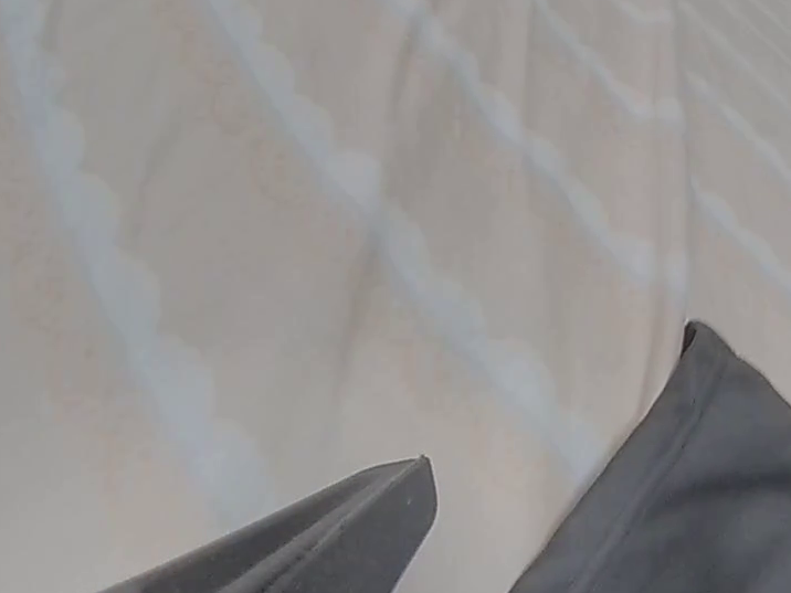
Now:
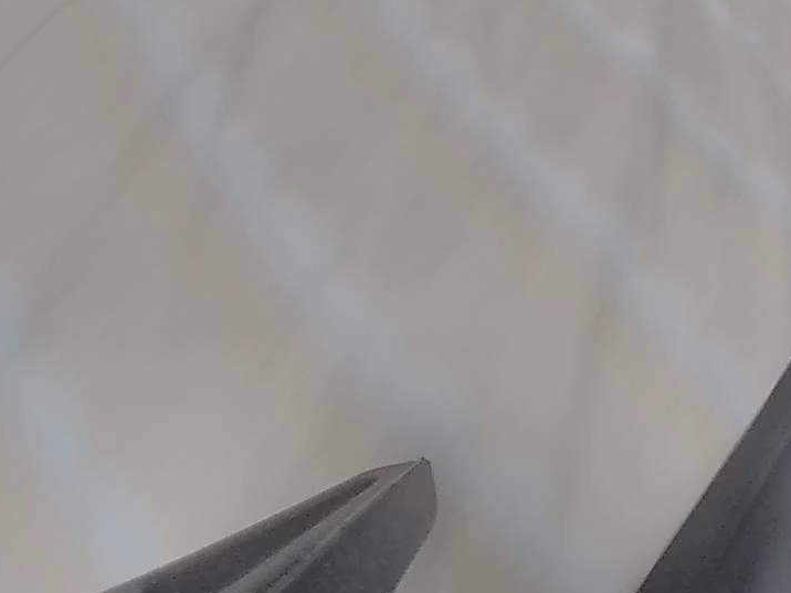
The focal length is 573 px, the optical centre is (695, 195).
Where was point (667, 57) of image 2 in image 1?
[406, 189]
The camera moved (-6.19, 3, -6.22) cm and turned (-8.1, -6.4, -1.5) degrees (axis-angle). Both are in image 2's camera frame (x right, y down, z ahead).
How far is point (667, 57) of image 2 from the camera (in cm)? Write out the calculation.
In image 1: (406, 189)
Lens distortion: too large to triangulate
Depth ≈ 24.4 cm
